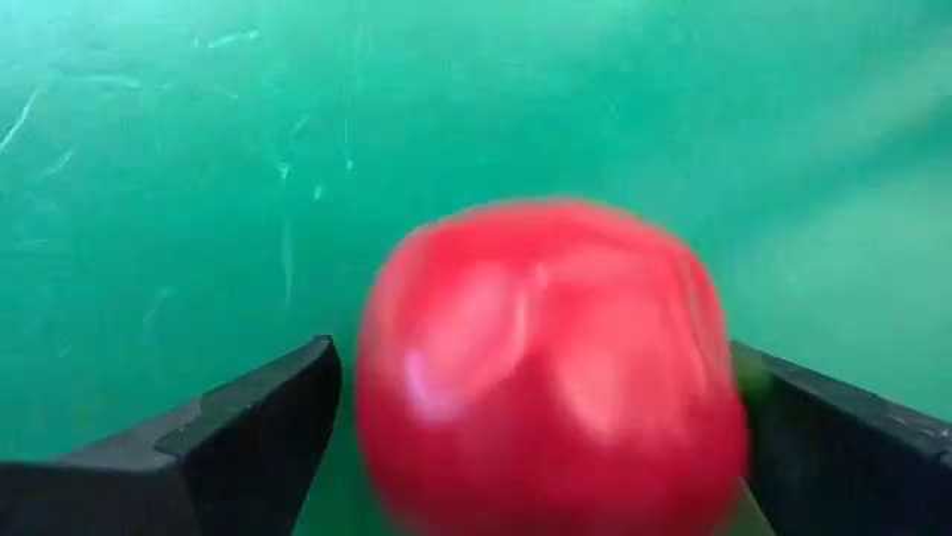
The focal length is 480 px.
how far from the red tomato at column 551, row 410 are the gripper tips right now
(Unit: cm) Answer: 3.5 centimetres
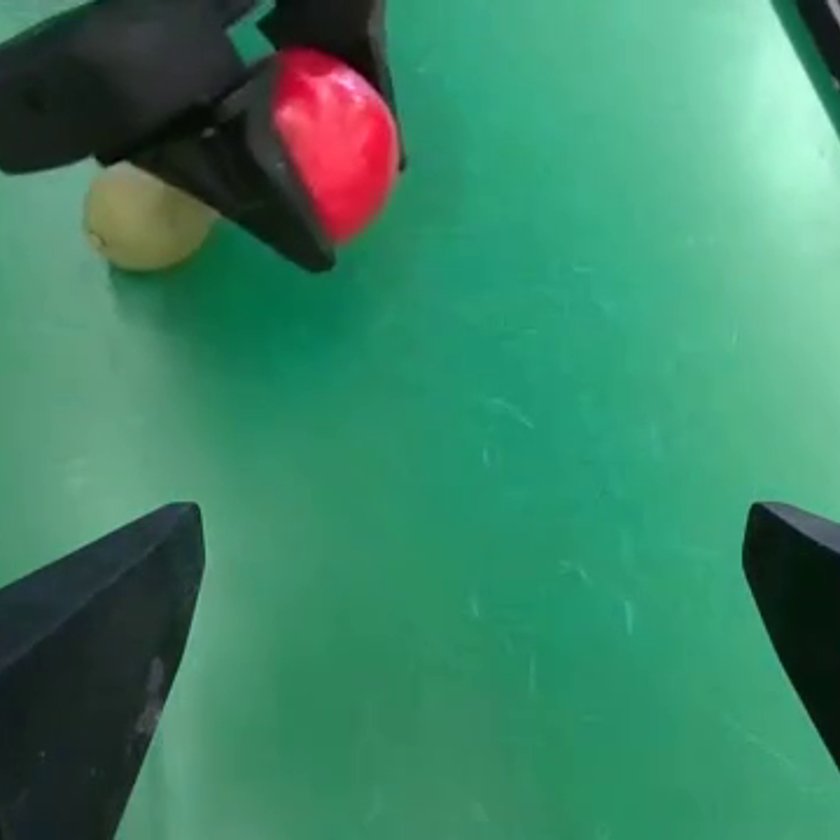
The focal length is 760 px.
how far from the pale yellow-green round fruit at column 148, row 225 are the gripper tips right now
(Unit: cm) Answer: 25.2 centimetres
